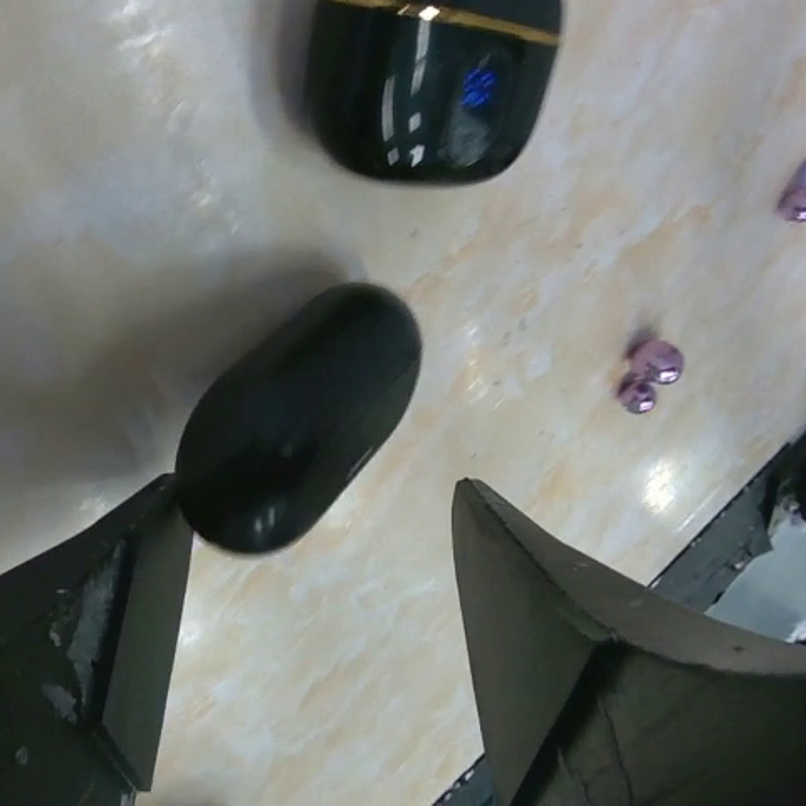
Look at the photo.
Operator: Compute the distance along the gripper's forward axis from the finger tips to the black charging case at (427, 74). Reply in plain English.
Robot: The approach depth from the fingertips to the black charging case at (427, 74) is about 3.8 cm.
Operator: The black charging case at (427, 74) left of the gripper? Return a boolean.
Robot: False
